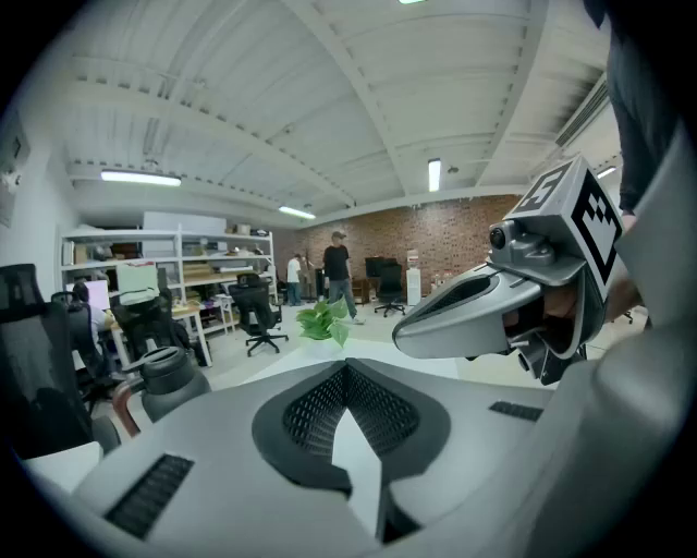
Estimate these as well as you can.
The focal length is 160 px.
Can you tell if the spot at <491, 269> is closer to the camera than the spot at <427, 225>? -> Yes.
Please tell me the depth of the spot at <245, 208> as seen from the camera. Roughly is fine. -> 11 ft.
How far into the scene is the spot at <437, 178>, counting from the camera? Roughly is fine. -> 8 ft.
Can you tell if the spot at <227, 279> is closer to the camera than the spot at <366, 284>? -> Yes.
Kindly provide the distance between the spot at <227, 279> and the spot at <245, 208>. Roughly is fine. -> 6 ft.
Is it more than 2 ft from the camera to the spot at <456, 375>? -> No.
